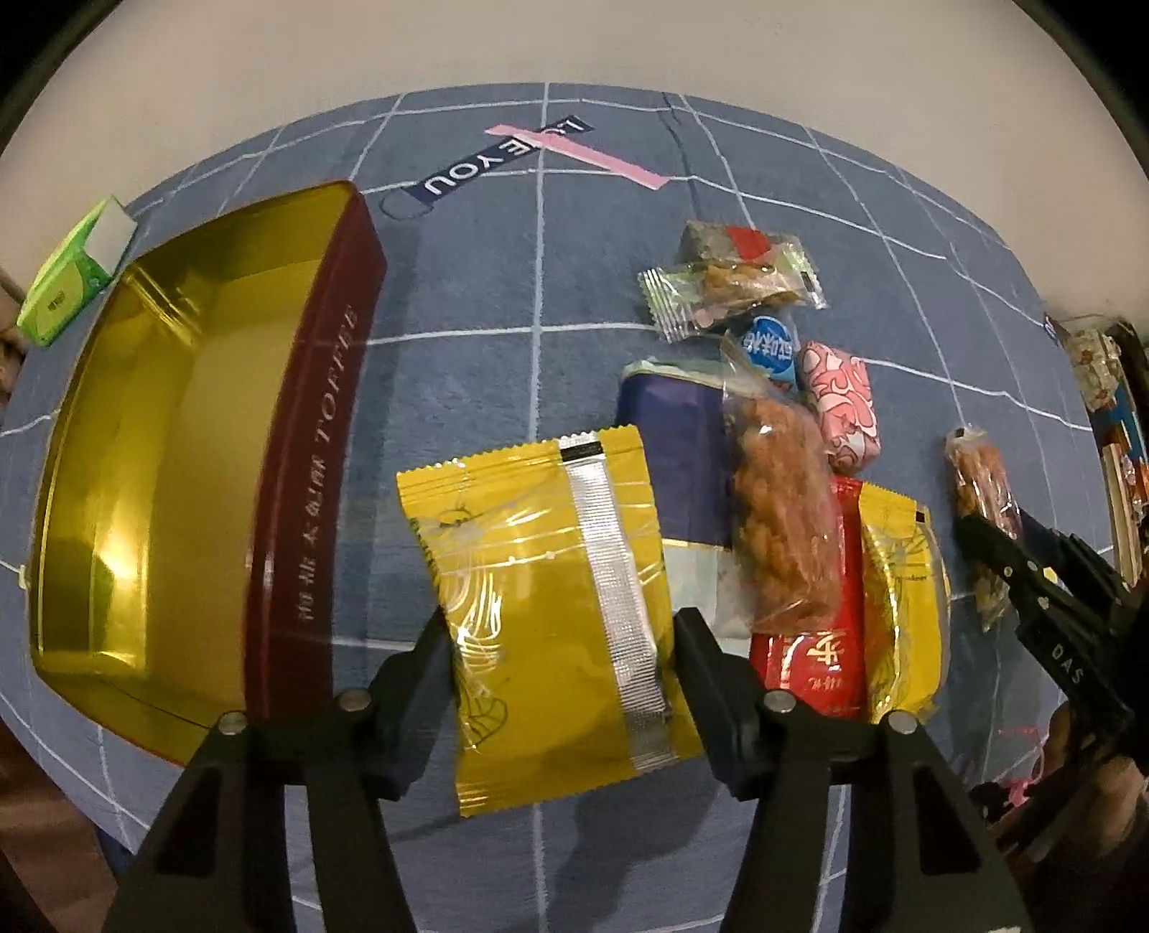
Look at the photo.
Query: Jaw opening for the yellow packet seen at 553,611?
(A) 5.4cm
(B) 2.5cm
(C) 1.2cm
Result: A
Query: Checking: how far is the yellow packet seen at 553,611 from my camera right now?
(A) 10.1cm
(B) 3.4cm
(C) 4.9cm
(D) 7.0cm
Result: A
